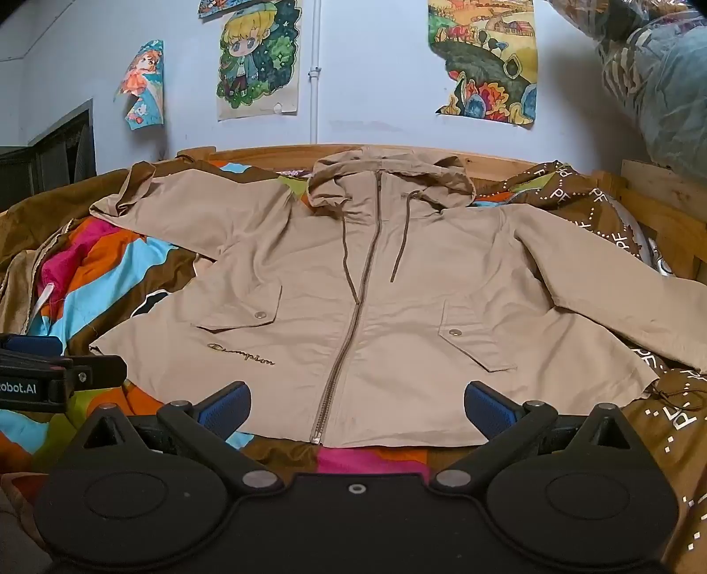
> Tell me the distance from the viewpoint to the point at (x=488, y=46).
Around 54.3 centimeters.
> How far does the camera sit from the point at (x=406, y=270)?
Around 47.4 centimeters.
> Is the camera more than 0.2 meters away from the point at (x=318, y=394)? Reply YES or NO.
YES.
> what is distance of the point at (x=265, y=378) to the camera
Around 28.3 centimeters.
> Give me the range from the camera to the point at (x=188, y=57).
Around 70.1 centimeters.
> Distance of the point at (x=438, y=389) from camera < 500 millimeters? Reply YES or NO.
YES.
